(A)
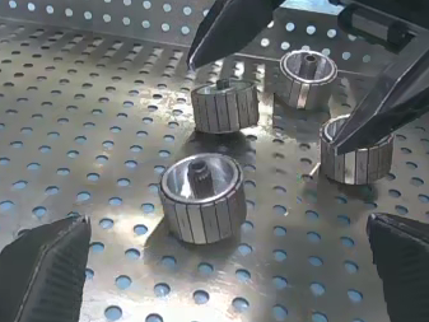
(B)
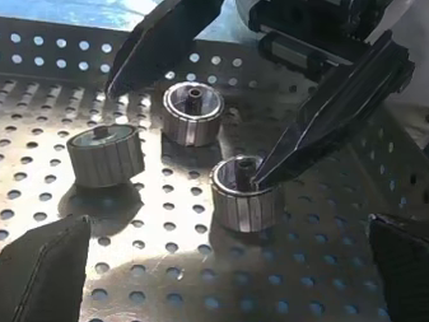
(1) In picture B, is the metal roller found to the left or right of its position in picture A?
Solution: left
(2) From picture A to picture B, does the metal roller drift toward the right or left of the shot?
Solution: left
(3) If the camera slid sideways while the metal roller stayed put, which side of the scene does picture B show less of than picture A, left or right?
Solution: left
